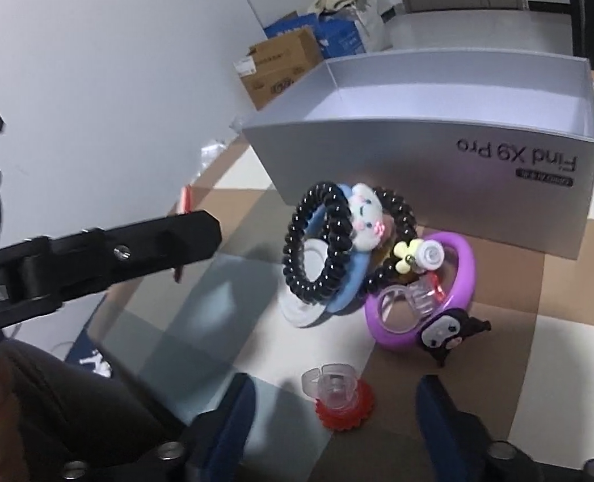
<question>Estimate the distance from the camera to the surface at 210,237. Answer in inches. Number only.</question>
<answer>5.0</answer>
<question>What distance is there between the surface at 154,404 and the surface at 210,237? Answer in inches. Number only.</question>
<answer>4.6</answer>
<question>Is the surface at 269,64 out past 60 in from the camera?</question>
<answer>No</answer>
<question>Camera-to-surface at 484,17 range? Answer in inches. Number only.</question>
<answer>64.2</answer>
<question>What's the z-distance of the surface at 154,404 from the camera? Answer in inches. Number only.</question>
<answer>6.9</answer>
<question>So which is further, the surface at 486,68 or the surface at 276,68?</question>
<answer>surface at 276,68</answer>
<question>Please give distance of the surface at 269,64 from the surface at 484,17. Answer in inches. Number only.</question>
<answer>61.6</answer>
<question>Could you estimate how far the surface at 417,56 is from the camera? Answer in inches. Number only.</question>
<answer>7.7</answer>
